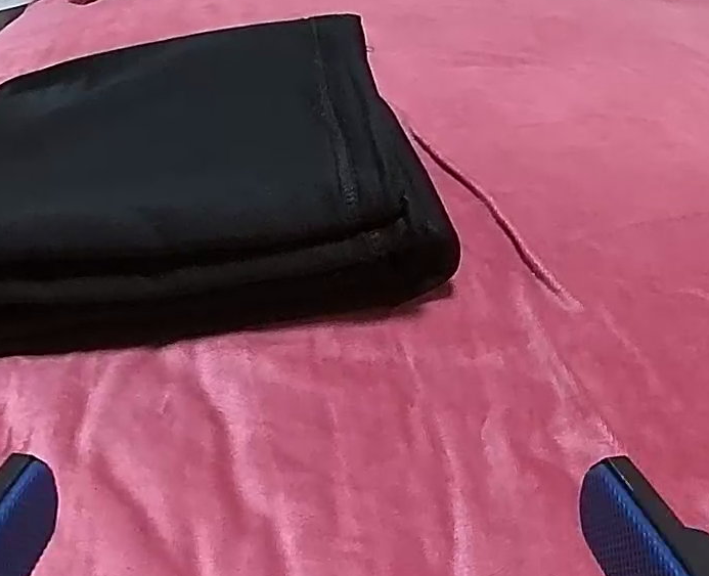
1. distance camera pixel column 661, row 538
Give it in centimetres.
Close to 8.0 cm.
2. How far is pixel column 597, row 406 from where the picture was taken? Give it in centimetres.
I'd say 26.8 cm.
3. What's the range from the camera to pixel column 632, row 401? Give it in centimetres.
The depth is 27.0 cm.
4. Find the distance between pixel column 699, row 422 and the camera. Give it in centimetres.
Depth: 25.6 cm.
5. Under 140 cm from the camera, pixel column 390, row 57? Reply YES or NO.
YES
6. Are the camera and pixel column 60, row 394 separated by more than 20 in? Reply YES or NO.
NO
